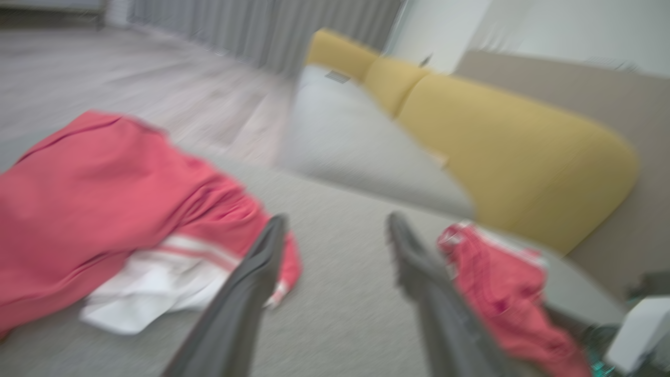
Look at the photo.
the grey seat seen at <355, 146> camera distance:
72 centimetres.
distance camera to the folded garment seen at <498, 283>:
27 centimetres.
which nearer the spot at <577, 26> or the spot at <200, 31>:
The spot at <577, 26>.
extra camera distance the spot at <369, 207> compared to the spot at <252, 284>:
34 centimetres.
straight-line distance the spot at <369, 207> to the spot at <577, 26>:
172 centimetres.
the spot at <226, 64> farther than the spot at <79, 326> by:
247 centimetres.
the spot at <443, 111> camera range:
118 centimetres.
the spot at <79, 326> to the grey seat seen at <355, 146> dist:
65 centimetres.
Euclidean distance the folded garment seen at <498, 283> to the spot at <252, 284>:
29 centimetres.
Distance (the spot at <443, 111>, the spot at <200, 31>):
325 centimetres.
